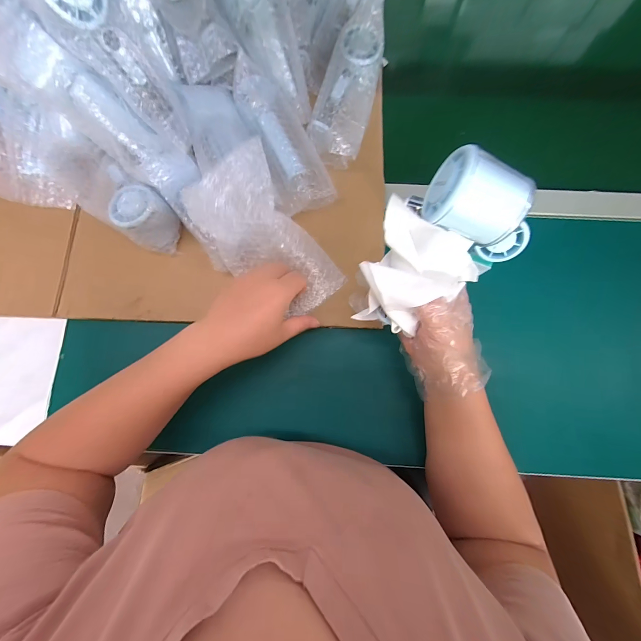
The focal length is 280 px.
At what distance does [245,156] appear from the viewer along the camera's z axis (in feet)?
0.98

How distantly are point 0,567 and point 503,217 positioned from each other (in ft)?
1.32

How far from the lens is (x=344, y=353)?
0.41 metres

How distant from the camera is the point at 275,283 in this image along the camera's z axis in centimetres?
29.1

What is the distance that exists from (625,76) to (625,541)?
0.99 metres

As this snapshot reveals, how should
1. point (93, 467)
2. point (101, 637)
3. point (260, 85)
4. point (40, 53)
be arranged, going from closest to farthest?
1. point (101, 637)
2. point (93, 467)
3. point (40, 53)
4. point (260, 85)

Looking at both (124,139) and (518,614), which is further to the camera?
(124,139)

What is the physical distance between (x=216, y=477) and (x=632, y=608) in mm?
963

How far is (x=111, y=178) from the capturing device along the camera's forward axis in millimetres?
353

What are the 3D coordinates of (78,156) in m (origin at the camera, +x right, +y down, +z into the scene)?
(-0.304, -0.206, 0.355)

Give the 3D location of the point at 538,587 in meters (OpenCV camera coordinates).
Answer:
(0.177, 0.218, 0.231)

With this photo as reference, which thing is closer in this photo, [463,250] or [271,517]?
[271,517]

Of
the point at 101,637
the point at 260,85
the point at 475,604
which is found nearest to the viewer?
the point at 101,637

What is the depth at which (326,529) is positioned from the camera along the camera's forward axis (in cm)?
20.3

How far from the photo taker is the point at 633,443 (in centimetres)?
57.6

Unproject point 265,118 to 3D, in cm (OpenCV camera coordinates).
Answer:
(-7.0, -25.8, 36.1)

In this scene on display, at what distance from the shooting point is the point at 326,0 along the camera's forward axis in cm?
40.7

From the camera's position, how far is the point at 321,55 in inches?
16.43

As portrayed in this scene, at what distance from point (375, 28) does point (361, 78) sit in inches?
2.26

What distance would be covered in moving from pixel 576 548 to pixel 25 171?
4.305 feet

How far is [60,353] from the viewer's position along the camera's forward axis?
1.260ft

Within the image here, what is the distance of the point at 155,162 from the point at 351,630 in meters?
0.45
